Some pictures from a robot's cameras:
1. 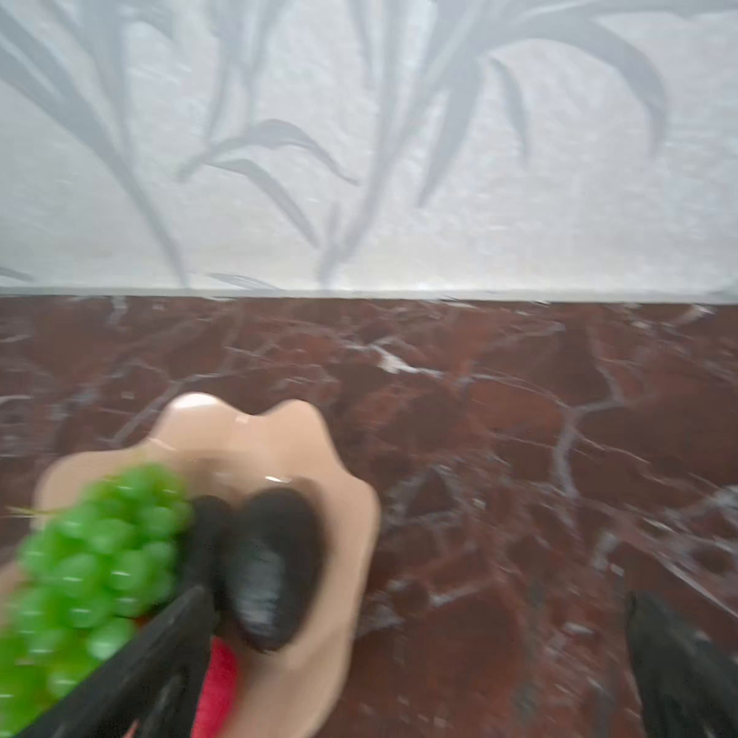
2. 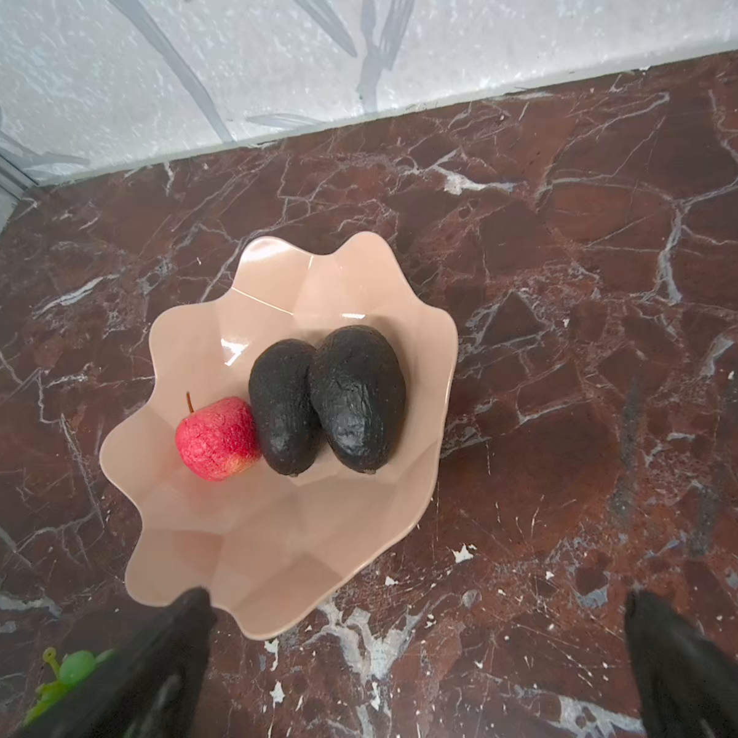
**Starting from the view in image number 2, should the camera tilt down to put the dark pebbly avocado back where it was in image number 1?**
no

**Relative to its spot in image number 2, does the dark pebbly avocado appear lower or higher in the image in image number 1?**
lower

